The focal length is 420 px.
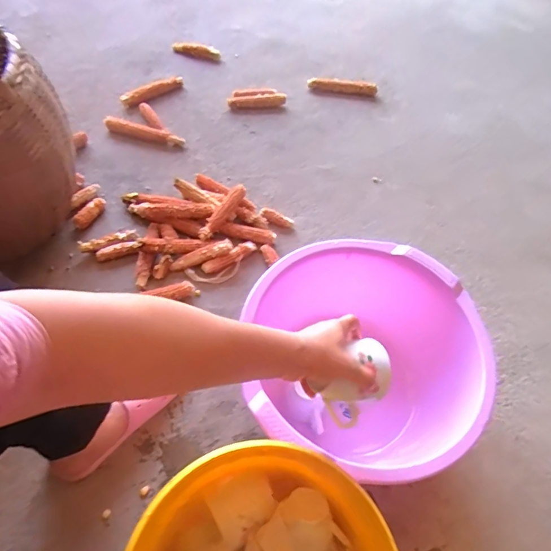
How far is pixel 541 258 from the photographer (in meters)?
0.939

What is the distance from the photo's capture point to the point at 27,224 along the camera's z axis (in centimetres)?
77.0

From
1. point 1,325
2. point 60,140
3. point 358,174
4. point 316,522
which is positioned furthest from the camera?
point 358,174

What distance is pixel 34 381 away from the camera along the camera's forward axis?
9.52 inches

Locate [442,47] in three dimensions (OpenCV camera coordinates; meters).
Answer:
(0.580, -0.794, 1.473)

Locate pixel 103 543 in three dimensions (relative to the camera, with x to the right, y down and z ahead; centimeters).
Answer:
(-24.6, 38.1, 60.3)

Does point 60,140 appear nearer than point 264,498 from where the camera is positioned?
No

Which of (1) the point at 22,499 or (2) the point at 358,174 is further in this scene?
(2) the point at 358,174

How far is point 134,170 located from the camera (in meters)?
1.008

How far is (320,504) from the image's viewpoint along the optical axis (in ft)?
1.660

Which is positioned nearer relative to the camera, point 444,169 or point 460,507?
point 460,507

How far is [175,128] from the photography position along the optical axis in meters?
1.086

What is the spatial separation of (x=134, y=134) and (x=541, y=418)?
1.062m

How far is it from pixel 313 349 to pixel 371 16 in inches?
62.93

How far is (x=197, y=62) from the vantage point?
124.7 cm

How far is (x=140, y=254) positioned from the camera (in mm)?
862

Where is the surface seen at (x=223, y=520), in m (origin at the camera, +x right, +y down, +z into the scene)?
(-0.061, 0.292, 0.504)

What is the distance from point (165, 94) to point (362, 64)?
2.028 feet

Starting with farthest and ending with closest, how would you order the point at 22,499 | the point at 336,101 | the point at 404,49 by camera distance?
the point at 404,49
the point at 336,101
the point at 22,499

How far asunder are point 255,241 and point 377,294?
29.9 centimetres

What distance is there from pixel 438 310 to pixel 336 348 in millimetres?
327

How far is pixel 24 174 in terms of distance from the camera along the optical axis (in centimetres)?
66.5

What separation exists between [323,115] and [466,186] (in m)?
0.424
